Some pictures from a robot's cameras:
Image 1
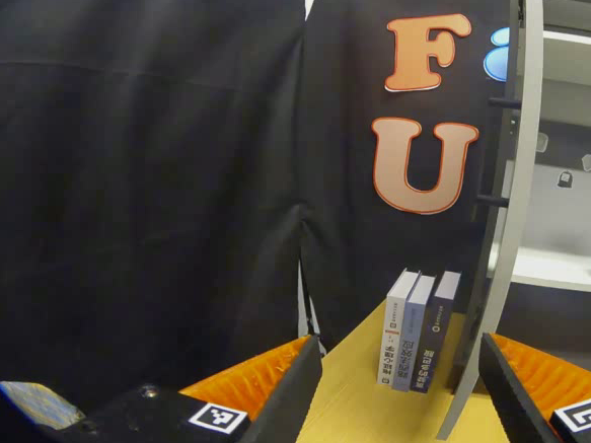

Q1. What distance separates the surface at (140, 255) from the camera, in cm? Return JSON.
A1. {"value_cm": 64.7}

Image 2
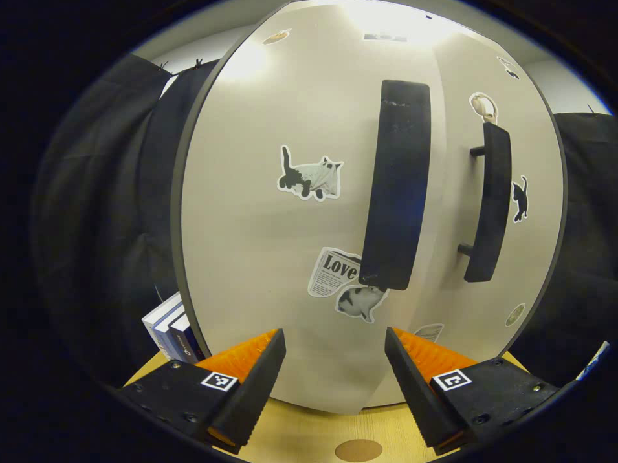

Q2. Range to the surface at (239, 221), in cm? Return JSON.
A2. {"value_cm": 15.8}

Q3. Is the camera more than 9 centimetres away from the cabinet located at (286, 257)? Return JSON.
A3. {"value": true}

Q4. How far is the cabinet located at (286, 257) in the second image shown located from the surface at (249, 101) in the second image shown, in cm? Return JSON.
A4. {"value_cm": 15.0}

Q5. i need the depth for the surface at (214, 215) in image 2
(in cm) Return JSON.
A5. {"value_cm": 16.0}

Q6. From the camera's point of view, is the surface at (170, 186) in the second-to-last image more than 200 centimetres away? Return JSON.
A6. {"value": false}

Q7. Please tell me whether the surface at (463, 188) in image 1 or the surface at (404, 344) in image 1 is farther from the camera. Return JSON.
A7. {"value": "surface at (463, 188) in image 1"}

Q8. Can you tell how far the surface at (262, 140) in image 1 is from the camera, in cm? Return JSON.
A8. {"value_cm": 93.4}

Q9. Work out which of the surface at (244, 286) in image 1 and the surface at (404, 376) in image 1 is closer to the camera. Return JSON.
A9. {"value": "surface at (404, 376) in image 1"}

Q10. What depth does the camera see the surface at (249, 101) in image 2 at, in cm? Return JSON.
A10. {"value_cm": 13.6}

